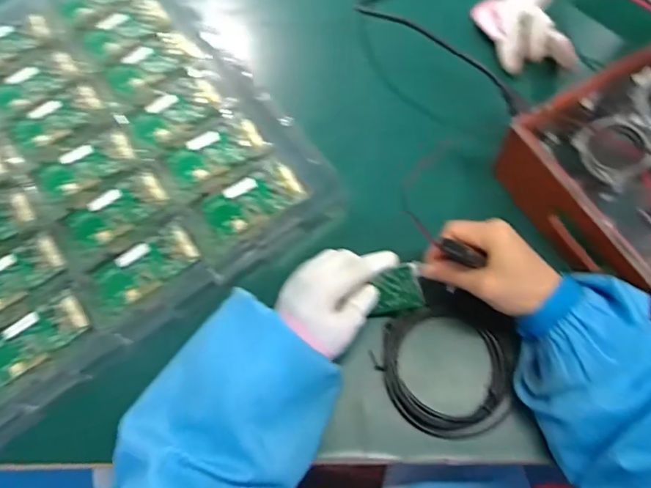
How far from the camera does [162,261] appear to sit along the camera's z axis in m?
0.499

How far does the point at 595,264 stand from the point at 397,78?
303 millimetres

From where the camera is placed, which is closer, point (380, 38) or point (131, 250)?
point (131, 250)

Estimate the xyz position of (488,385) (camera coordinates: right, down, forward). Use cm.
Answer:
(14.5, 12.5, 46.1)

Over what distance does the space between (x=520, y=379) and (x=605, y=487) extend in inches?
3.85

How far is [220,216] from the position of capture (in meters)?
0.515

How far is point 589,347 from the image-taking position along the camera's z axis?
1.257ft

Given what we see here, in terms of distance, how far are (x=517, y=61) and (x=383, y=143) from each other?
17.4 cm

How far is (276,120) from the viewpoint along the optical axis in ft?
1.783

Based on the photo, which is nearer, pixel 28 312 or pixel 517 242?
pixel 517 242

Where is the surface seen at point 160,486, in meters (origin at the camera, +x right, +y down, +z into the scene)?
(-0.120, 0.178, 0.380)

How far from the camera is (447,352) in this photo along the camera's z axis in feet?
1.541

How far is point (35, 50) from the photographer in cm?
61.1

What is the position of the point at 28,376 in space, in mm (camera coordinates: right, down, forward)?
(-271, 121, 475)

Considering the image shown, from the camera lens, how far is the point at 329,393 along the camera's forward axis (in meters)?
0.427

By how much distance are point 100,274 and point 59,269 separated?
0.133ft

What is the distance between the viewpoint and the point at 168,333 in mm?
501

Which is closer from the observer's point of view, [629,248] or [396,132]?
[629,248]

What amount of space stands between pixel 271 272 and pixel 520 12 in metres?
0.388

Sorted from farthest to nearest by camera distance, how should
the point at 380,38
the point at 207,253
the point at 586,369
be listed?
the point at 380,38 → the point at 207,253 → the point at 586,369

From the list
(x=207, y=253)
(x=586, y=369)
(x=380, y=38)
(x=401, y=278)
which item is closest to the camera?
(x=586, y=369)

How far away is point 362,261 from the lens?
44.4 cm

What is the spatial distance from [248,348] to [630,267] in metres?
0.312
